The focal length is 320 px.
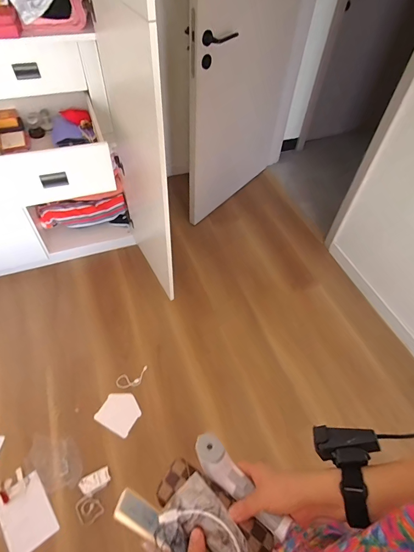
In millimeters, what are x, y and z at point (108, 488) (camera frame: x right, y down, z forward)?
(-347, 751, 1146)

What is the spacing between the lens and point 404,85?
52.88 inches

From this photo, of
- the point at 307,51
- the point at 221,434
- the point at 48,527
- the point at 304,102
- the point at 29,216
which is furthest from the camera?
the point at 304,102

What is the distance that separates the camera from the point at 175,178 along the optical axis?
2.01 m

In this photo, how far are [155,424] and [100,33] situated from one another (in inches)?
57.31

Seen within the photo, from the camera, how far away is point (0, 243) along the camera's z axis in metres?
1.64

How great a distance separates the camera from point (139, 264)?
1805mm

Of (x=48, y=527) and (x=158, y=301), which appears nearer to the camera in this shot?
(x=48, y=527)

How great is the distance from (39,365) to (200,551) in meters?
1.26

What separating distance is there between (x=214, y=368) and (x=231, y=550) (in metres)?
1.10

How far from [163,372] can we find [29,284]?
0.90 meters

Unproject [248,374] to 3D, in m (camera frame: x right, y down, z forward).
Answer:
(0.189, 0.450, 1.480)

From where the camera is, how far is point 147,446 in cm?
125.3

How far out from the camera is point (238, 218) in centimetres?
220.7

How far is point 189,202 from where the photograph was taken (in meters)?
2.00

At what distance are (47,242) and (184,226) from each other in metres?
0.79

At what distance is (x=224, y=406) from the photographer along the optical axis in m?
1.40

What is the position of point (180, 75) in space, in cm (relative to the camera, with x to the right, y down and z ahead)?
(-15.8, -118.8, 191.8)

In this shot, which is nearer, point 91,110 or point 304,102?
point 91,110

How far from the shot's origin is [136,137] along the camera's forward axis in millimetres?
1400

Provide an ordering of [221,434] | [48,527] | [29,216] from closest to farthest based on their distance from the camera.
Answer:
[48,527] < [221,434] < [29,216]

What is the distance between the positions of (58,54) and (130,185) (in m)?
0.59
